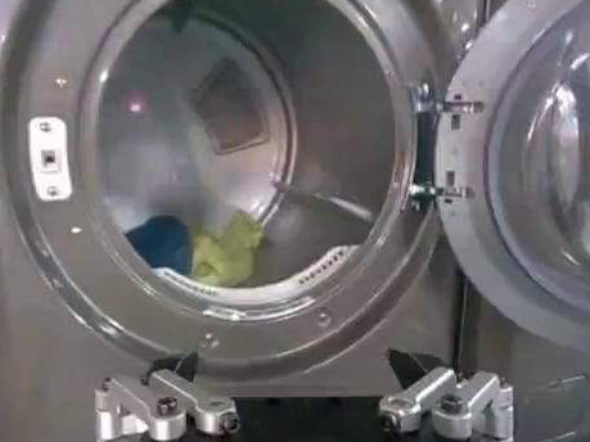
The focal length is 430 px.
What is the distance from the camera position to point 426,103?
0.382ft

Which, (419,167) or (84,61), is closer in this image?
(84,61)

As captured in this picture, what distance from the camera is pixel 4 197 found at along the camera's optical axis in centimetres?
8.3

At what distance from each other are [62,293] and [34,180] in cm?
2.5

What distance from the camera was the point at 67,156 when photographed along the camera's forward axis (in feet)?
0.286

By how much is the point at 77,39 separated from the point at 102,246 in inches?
1.72

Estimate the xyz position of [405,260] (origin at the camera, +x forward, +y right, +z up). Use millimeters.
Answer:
(123, 31, -11)

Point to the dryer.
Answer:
(5, 321)

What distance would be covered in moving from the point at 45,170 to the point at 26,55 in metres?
0.023

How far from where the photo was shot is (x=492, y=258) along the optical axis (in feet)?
0.372

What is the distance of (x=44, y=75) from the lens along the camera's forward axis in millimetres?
83

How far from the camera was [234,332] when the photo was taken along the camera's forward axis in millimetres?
108

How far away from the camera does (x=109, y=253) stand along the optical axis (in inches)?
3.70

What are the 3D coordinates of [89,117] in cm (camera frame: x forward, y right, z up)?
(8.8, -4.4, 2.2)

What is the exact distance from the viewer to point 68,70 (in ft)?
0.277

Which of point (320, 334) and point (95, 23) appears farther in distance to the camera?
point (320, 334)
